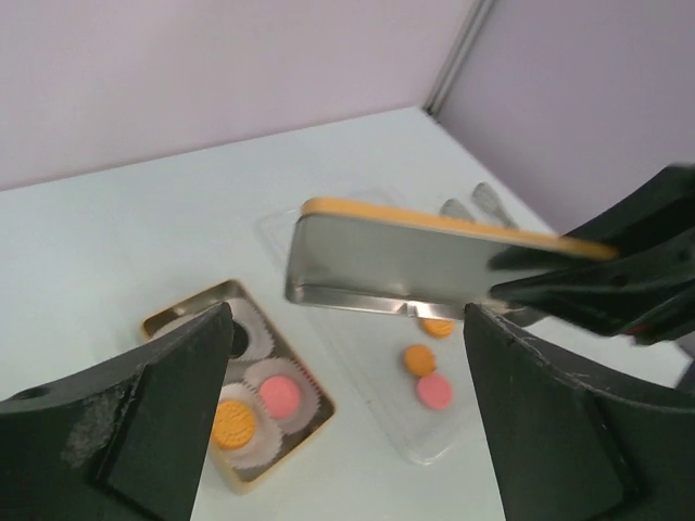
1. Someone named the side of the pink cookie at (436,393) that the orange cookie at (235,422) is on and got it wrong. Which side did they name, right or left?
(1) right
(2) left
1
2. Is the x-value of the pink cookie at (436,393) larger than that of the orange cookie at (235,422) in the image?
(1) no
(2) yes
2
